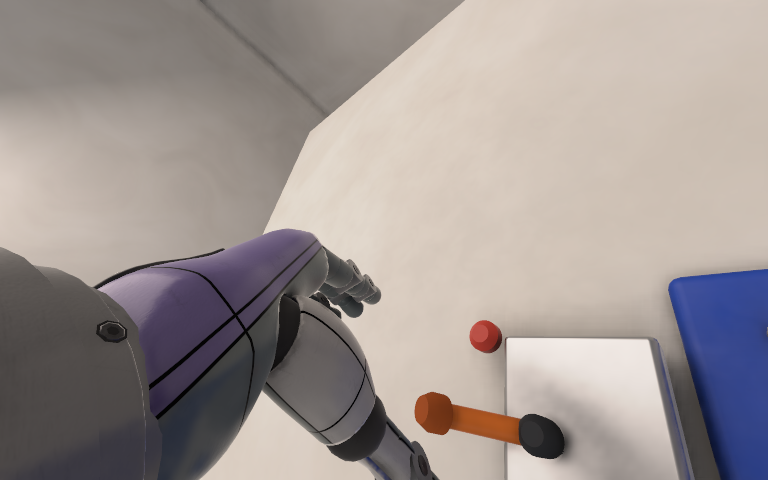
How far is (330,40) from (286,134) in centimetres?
69.2

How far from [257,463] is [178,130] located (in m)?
1.822

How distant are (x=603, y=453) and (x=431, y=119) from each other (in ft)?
1.874

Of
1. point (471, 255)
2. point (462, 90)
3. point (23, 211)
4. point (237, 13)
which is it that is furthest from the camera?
point (237, 13)

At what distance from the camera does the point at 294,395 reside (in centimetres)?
8.3

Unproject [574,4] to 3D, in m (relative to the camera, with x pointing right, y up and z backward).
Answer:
(0.299, 0.370, -0.470)

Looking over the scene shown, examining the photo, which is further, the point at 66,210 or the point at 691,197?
the point at 66,210

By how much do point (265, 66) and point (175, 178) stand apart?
1.130 metres

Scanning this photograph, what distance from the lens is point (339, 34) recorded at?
1.951m

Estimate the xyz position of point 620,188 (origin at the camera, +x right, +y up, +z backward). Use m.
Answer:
(0.228, 0.050, -0.288)

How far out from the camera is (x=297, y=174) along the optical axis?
1.115 m

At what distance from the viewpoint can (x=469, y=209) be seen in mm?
415

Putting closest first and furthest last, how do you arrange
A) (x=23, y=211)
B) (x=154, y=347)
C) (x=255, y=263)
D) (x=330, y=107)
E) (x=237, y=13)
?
(x=154, y=347) → (x=255, y=263) → (x=23, y=211) → (x=237, y=13) → (x=330, y=107)

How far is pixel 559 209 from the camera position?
1.056 ft

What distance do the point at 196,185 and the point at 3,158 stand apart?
2.219ft

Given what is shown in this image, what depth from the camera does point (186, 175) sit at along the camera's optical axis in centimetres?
166.2

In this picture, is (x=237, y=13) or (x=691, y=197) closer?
(x=691, y=197)

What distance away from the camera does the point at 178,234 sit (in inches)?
61.95

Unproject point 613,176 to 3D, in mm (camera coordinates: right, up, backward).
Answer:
(229, 63, -299)

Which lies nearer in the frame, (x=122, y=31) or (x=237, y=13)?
(x=122, y=31)

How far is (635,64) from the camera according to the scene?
342mm

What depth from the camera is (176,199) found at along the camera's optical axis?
160.2 centimetres

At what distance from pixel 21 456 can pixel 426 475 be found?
0.119 m
